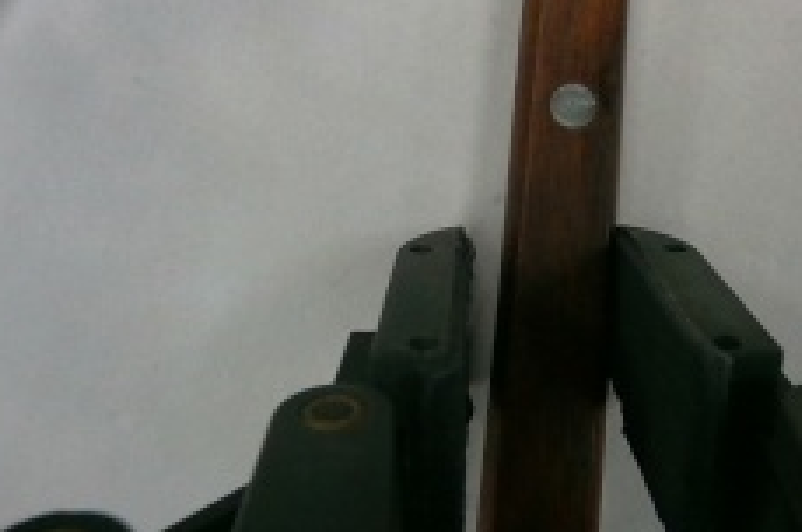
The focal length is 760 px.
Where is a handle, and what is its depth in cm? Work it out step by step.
Location: (562, 239)
Edge pixels: (510, 186), (615, 192)
Span in pixels = sqrt((615 - 510)^2 + (192 - 186)^2) = 105 px
True span: about 1.3 cm
Depth = focal length * true span / span in pixels = 760 * 1.3 / 105 = 9.4 cm
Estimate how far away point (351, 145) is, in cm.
10.9
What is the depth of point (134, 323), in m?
0.110
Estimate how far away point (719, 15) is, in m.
0.109
